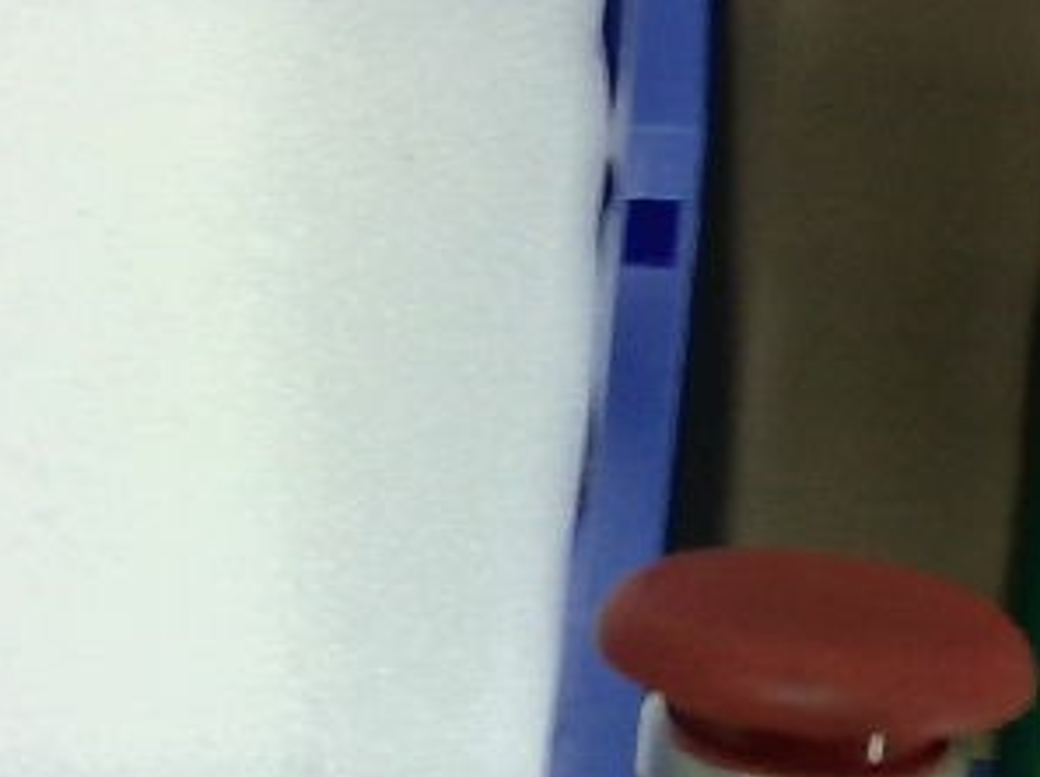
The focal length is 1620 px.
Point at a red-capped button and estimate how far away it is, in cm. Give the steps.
Location: (796, 659)
Edge pixels: (609, 654), (1035, 674)
Size in pixels = √((1035 − 609)² + (674 − 654)²) = 426 px
Physical size ≈ 3.5 cm
Distance from the camera = focal length × physical size ÷ size in pixels = 1620 × 3.5 ÷ 426 = 13.3 cm
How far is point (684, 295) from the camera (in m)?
0.246
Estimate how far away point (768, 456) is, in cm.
39.4
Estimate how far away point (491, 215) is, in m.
0.349
